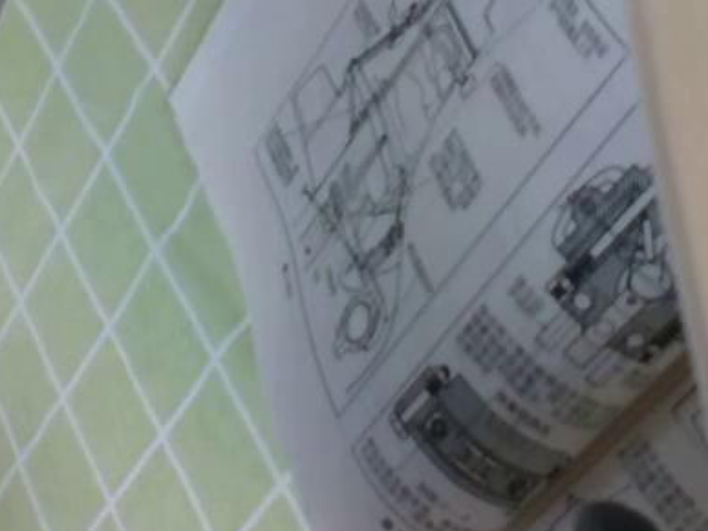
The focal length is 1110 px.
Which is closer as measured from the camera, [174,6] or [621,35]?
[621,35]

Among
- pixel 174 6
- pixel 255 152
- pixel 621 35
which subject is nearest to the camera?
pixel 621 35

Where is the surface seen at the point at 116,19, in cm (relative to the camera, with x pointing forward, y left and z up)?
(41.0, 8.8, 9.1)

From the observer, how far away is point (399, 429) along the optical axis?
0.25 metres

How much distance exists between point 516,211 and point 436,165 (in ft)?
0.11

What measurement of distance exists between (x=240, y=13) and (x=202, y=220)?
0.07 meters

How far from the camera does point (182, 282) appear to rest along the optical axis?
14.69 inches

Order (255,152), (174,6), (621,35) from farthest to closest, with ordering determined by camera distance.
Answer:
(174,6), (255,152), (621,35)

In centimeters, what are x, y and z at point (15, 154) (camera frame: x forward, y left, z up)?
(45.2, 13.8, 4.5)

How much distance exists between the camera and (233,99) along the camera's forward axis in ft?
1.15

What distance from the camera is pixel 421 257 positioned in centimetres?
25.8

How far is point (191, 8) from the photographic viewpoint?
380 mm

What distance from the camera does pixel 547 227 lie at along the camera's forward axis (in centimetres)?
22.7

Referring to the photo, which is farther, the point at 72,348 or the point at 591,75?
the point at 72,348

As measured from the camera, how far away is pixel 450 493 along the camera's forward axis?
24.5 centimetres

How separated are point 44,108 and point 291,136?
0.524 feet

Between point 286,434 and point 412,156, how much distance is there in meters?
0.08

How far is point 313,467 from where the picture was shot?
0.28 m

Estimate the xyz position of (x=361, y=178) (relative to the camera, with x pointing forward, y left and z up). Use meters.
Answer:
(0.290, -0.002, 0.023)

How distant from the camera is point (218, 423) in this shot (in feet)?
1.17

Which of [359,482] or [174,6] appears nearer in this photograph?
[359,482]

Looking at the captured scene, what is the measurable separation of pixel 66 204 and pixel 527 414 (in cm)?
24.9

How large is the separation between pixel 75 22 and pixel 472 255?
24.5 centimetres
